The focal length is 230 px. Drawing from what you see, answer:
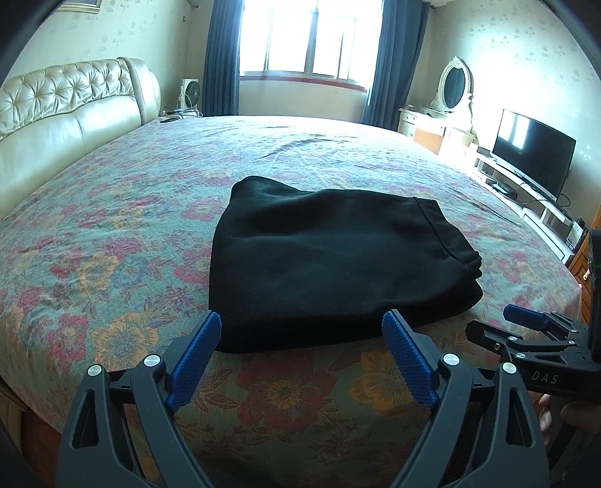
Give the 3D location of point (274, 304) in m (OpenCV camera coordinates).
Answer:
(-0.020, 0.039, 0.162)

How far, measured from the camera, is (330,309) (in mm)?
166

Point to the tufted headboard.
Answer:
(64, 109)

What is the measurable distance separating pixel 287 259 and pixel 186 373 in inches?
5.49

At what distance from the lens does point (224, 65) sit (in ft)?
6.76

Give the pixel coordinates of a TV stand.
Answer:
(526,187)

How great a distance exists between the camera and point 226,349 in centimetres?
15.5

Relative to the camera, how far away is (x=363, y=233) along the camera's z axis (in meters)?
0.25

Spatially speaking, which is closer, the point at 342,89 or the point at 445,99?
the point at 445,99

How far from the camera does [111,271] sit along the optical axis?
20.0 centimetres

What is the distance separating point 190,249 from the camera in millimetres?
250

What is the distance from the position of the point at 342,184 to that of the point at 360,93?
309.3 cm

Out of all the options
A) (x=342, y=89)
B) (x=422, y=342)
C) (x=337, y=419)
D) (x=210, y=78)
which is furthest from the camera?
(x=342, y=89)

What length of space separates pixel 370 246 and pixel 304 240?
73 millimetres

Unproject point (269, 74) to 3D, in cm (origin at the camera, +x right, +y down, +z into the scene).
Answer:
(-44.1, -239.1, 241.5)

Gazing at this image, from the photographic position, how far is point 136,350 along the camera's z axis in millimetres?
142

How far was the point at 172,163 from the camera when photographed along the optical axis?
0.50 m

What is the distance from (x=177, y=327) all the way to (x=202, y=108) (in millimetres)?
3108

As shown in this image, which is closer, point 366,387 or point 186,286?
point 366,387
